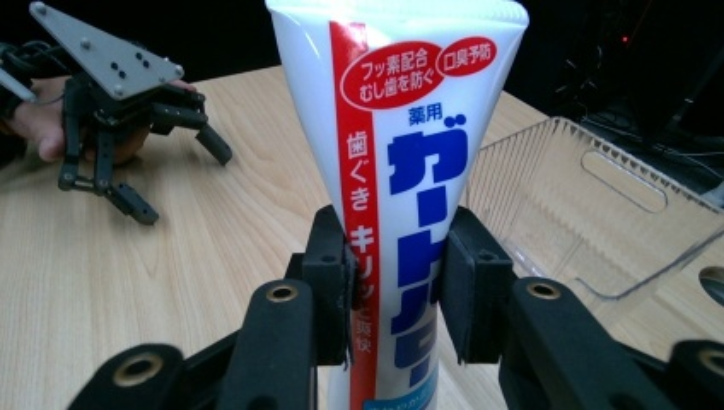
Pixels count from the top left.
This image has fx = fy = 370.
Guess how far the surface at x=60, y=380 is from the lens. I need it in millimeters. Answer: 228mm
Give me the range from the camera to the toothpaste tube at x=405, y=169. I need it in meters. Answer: 0.076m
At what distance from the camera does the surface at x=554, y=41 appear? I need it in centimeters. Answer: 147.5cm
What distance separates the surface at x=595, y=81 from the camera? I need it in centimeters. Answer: 171.2cm
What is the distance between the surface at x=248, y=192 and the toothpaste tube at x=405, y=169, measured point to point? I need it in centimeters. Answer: 30.5cm
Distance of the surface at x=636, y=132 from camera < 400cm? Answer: yes
